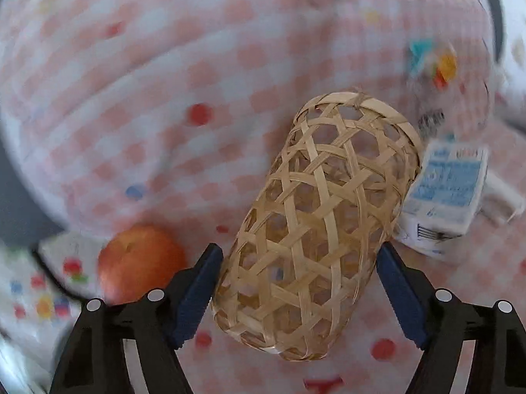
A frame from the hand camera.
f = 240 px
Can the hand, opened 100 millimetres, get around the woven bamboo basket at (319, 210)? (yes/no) Yes
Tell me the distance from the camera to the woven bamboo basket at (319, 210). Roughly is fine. The woven bamboo basket at (319, 210) lies at roughly 96 millimetres from the camera.
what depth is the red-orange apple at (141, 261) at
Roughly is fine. The camera's distance to the red-orange apple at (141, 261) comes out to 140 millimetres.
